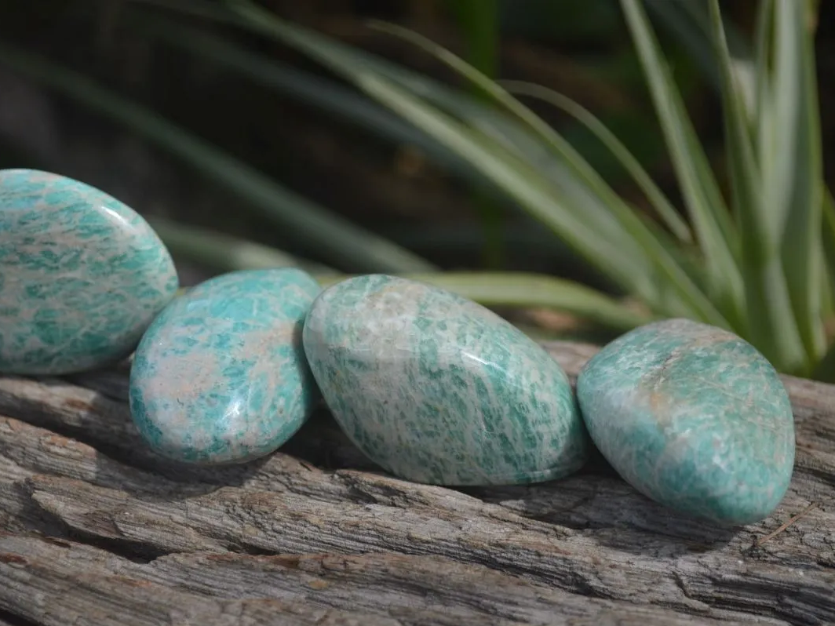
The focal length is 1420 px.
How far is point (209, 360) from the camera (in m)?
0.262
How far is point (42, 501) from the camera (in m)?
0.269
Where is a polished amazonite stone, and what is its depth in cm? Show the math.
Location: (440, 387)
Endpoints: (308, 316), (584, 460)
Span in pixels = sqrt((584 - 308)**2 + (460 - 316)**2) = 311 px
Physical span ~ 5.7 cm
Distance = focal length * physical span / span in pixels = 1420 * 5.7 / 311 = 26.0 cm
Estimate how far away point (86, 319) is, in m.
0.282
